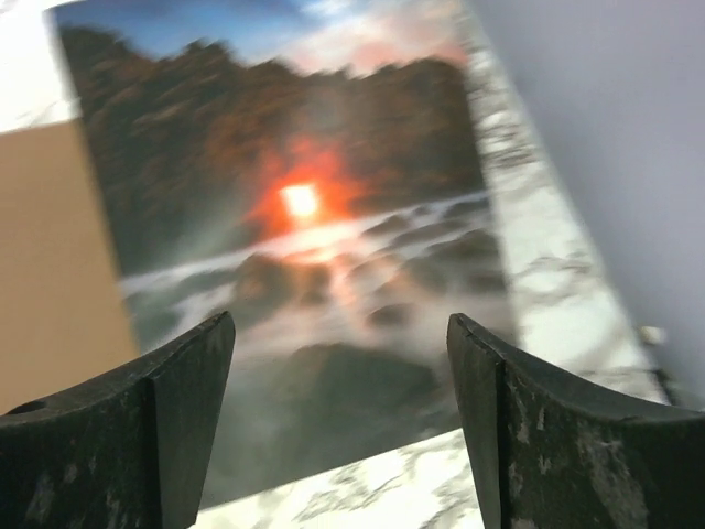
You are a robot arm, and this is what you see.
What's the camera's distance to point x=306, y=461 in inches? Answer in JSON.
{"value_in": 13.6}
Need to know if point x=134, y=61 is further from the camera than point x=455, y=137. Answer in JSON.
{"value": false}
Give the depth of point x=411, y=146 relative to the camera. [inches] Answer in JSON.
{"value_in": 13.4}
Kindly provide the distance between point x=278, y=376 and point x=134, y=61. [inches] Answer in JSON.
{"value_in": 10.0}
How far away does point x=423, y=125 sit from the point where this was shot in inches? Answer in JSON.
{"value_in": 13.4}
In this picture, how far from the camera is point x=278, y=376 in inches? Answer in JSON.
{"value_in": 13.4}
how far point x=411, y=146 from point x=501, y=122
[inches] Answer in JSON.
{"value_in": 3.7}
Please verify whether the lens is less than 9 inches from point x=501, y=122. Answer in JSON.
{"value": false}
